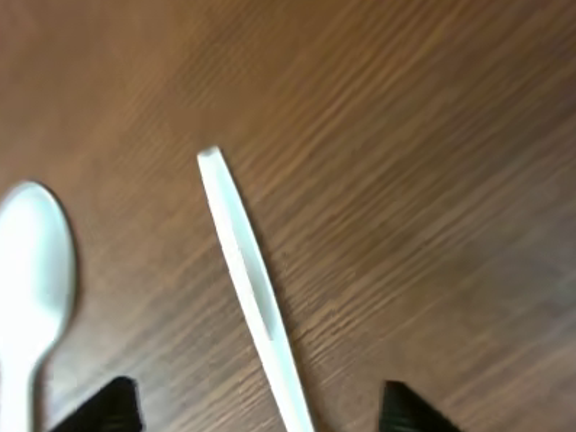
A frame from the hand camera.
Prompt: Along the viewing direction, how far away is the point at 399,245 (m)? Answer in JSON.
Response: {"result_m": 0.150}

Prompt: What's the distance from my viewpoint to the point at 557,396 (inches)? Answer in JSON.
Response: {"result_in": 5.7}

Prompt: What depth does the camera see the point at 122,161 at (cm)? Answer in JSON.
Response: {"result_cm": 16.3}

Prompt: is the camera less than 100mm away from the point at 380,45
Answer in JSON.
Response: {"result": false}

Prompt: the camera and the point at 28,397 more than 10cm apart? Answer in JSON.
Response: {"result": true}

